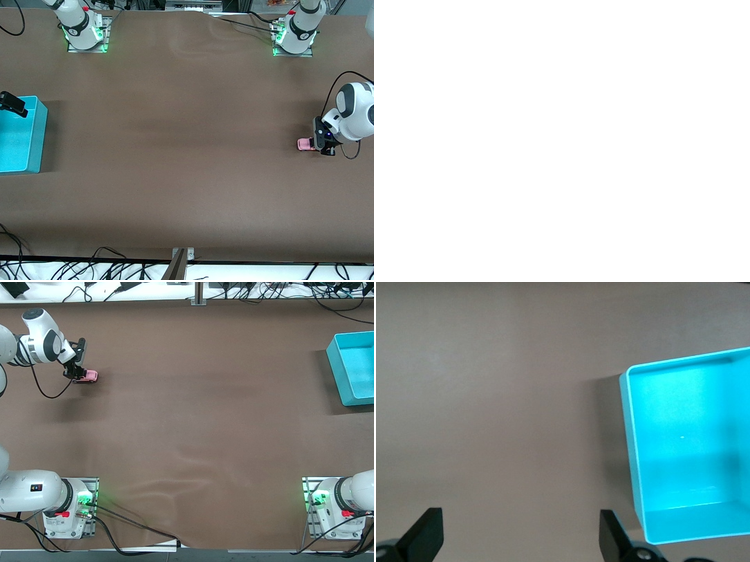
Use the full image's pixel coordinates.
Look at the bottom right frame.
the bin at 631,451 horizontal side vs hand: right
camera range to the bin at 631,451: 51.3 cm
